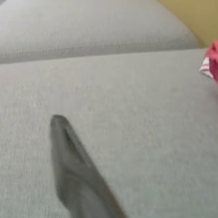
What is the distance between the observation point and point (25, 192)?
0.673 feet

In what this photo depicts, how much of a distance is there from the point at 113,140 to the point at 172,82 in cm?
13.2

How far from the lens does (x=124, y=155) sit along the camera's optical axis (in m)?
0.247

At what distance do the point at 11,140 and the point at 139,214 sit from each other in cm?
12.2

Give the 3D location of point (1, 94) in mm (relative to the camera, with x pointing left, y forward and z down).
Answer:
(126, 322, -17)

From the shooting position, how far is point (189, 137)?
273 millimetres

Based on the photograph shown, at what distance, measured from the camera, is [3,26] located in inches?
26.87

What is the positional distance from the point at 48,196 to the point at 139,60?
0.912ft

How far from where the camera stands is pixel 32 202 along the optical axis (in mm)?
201

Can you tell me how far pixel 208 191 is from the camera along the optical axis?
0.226 meters

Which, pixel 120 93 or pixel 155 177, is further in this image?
pixel 120 93

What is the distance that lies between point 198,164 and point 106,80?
6.10 inches

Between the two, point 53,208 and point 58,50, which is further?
point 58,50

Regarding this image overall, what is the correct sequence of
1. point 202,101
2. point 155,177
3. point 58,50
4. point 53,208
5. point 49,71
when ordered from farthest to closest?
point 58,50 → point 49,71 → point 202,101 → point 155,177 → point 53,208

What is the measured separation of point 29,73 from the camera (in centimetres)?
38.3

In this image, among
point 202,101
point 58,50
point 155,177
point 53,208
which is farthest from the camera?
point 58,50

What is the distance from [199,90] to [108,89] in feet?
0.307

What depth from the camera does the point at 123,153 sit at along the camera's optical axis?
249mm

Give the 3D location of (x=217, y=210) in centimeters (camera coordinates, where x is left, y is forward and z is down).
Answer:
(-6.7, 21.5, 6.5)

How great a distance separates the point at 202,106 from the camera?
1.040 ft

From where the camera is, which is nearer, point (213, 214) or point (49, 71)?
point (213, 214)

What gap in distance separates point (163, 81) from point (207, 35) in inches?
16.20

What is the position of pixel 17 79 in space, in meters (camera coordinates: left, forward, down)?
(0.120, 0.367, -0.040)
